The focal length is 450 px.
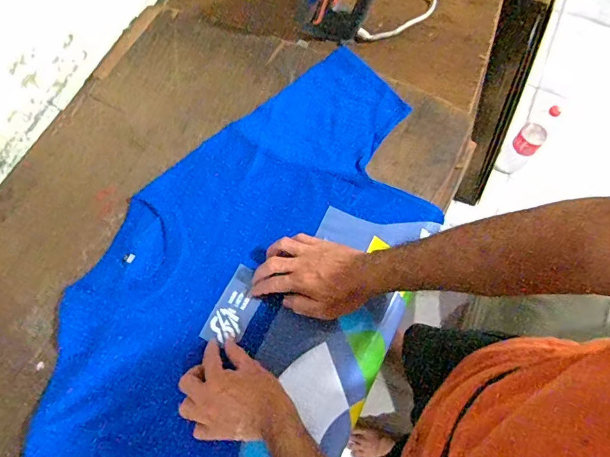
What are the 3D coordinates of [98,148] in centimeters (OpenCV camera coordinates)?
(-32.7, -12.7, 71.9)

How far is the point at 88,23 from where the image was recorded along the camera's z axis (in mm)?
759

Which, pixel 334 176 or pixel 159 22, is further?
pixel 159 22

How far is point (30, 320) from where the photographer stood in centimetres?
61.9

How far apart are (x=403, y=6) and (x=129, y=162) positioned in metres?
0.541

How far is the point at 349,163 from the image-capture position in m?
0.684

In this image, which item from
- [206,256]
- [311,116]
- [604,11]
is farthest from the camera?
[604,11]

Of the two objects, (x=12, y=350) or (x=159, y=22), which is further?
(x=159, y=22)

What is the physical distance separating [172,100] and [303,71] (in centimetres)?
22.4

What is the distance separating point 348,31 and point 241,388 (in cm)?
59.3

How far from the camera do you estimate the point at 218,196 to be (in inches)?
26.74

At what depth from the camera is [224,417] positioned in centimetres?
50.3

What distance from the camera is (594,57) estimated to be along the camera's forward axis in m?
1.801

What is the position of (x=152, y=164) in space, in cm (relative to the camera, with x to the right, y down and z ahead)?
(-23.8, -10.0, 70.8)

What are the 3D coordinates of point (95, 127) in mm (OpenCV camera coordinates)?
(-340, -164, 734)

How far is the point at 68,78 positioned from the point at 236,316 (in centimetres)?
50.7

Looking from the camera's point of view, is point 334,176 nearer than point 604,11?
Yes

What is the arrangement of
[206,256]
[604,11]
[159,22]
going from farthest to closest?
[604,11], [159,22], [206,256]

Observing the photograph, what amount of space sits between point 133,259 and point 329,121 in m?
0.361

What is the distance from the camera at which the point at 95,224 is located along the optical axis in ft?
2.179

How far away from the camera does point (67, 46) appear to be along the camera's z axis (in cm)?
74.0

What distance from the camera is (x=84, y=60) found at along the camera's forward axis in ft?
2.568

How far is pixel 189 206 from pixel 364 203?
25.8cm
